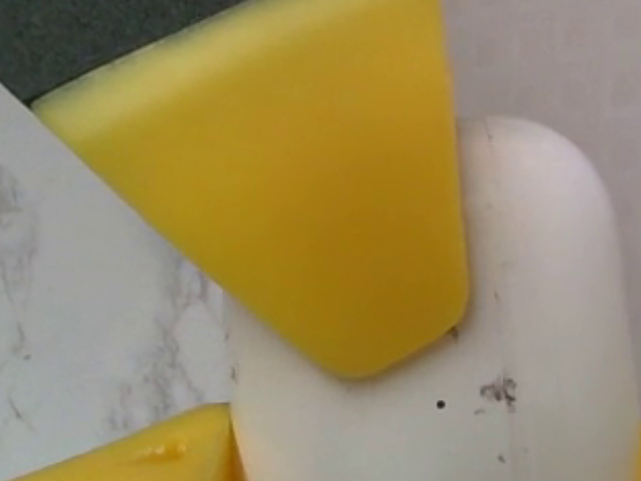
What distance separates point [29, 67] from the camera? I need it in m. Around 0.066 metres.
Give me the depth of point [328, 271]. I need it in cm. Around 7.5 centimetres.
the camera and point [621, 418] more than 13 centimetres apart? No.
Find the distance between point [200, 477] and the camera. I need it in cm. Around 8.2 centimetres.
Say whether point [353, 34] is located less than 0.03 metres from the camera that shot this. No.
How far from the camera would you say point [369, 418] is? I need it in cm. Around 8.2 centimetres.
